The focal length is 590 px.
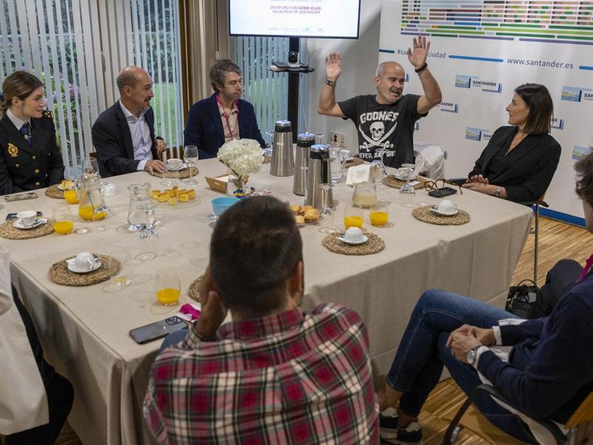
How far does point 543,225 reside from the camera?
5009 mm

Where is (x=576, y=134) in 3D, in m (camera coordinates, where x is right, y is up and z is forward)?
(2.23, 0.70, 4.84)

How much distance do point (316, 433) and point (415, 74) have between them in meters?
5.22

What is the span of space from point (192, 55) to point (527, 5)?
3111 mm

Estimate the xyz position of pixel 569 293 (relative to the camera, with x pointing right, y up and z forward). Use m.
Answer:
(0.69, -0.18, 1.53)

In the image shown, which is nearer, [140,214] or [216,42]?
[140,214]

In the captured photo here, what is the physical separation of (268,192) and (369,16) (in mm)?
3995

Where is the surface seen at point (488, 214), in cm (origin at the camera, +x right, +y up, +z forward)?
(89, 4, 280)

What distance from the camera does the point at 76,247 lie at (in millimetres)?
2294

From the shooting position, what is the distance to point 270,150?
12.2 ft

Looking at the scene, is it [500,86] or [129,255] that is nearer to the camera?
[129,255]

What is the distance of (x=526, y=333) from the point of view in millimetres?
1916

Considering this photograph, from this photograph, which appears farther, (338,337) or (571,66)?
(571,66)

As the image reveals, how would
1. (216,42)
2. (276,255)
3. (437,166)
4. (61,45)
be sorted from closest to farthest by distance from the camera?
(276,255), (437,166), (61,45), (216,42)

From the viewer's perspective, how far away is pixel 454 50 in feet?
18.0

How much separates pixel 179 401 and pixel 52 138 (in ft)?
8.90

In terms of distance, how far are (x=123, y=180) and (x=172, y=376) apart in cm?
228

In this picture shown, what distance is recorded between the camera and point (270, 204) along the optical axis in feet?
4.26

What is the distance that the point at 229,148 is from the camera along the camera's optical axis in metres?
2.68

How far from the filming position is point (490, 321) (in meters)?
2.09

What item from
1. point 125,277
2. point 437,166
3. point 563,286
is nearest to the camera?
point 125,277

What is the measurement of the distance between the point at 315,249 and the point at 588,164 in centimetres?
102

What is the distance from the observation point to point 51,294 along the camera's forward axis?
1904mm
